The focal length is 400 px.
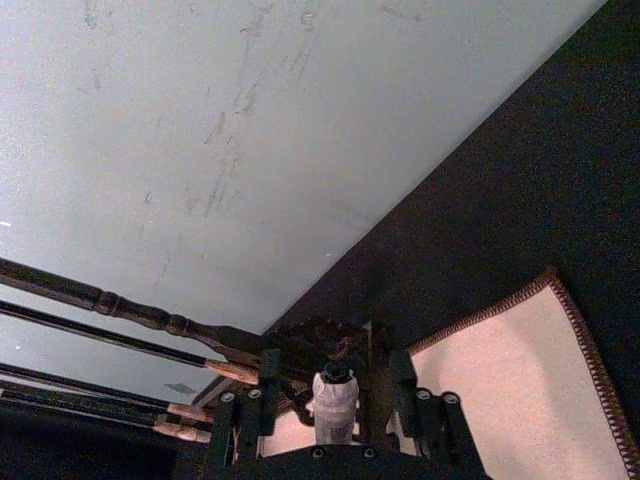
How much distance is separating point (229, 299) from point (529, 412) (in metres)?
0.437

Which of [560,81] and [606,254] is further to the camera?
[560,81]

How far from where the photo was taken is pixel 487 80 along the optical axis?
28.8 cm

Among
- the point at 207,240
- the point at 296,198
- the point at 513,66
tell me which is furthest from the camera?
the point at 207,240

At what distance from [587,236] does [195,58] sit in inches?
10.90

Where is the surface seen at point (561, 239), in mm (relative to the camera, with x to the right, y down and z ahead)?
(131, 0, 209)

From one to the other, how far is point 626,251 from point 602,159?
0.180ft

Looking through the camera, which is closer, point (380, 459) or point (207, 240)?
point (380, 459)

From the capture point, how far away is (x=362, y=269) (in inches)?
15.71

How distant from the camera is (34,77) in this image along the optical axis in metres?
0.306

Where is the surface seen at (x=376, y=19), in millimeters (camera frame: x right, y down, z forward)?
(39, -147, 261)

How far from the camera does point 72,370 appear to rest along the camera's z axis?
2.743 ft

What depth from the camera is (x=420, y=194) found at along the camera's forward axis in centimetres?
35.1

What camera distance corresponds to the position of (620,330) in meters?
0.169

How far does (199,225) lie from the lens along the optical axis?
17.21 inches

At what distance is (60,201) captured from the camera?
16.42 inches

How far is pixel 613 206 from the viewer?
0.626 feet

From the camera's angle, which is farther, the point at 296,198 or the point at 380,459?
the point at 296,198

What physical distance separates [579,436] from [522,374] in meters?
0.037

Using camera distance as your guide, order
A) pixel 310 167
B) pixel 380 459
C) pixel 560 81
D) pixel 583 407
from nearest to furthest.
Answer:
1. pixel 380 459
2. pixel 583 407
3. pixel 560 81
4. pixel 310 167

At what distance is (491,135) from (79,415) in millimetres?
1087

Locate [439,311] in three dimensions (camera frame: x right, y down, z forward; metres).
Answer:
(0.085, 0.050, 0.275)

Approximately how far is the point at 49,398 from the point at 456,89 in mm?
449
